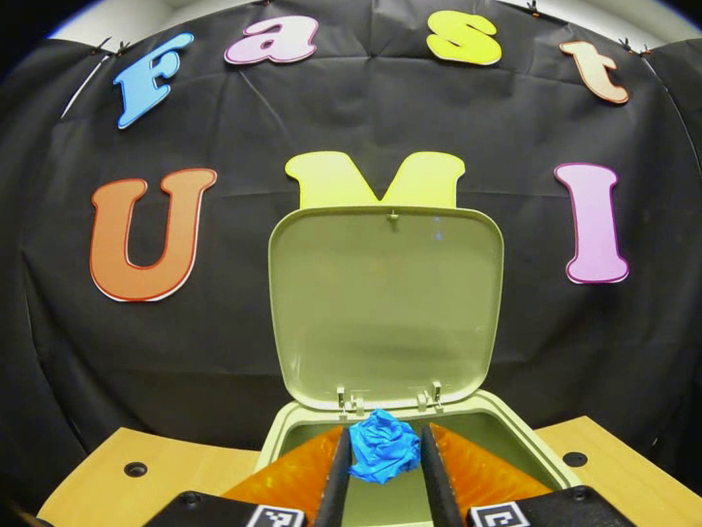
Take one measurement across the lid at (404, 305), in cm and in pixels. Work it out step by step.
Physical size ~ 19.3 cm
Edges: (271, 310), (499, 302)
Size in pixels = sqrt((499 - 271)**2 + (310 - 302)**2) = 228 px
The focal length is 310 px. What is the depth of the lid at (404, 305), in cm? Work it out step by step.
Depth = focal length * physical size / size in pixels = 310 * 19.3 / 228 = 26.2 cm
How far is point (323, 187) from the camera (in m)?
0.555
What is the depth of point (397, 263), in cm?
24.0
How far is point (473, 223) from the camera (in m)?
0.240
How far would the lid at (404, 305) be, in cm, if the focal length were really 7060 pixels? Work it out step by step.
Depth = focal length * physical size / size in pixels = 7060 * 19.3 / 228 = 597.6 cm
